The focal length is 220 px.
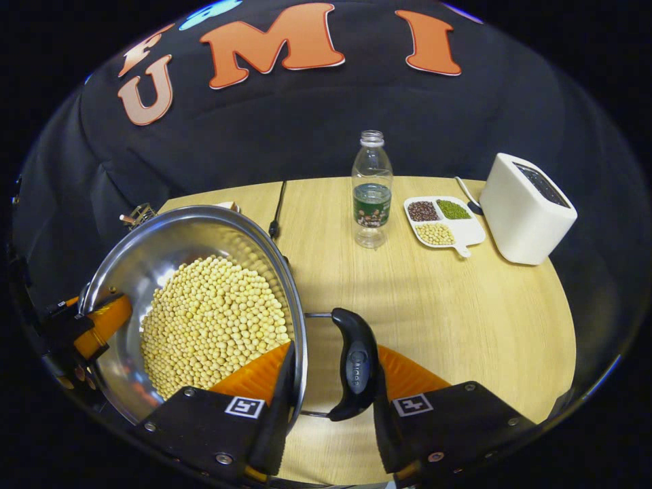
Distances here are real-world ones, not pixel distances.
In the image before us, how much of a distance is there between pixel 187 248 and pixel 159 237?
0.037 meters

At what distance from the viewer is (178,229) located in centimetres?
19.8

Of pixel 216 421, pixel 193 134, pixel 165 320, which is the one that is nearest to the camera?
pixel 216 421

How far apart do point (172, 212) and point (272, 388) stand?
0.671 feet

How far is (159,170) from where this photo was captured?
1.945 feet

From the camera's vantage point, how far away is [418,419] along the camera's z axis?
0.162 ft

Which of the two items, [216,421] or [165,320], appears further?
[165,320]

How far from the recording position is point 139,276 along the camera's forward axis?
195 mm

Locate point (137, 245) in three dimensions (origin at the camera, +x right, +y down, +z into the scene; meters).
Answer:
(-0.213, -0.006, 0.187)

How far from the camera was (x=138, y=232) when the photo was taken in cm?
18.4

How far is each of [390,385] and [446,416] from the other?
0.126 ft

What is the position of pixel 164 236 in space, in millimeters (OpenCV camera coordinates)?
(-176, -15, 198)

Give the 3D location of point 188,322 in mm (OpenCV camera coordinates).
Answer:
(-134, 82, 174)

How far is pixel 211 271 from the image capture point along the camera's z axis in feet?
0.683

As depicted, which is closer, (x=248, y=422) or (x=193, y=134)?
(x=248, y=422)

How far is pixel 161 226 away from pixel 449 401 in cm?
28.0

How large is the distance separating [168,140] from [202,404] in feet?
2.639

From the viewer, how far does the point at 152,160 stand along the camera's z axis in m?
0.553

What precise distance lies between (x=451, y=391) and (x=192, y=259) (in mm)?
262

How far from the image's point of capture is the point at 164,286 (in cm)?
20.7

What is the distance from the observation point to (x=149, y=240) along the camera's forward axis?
193mm

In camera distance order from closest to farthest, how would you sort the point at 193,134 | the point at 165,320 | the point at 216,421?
the point at 216,421 → the point at 165,320 → the point at 193,134
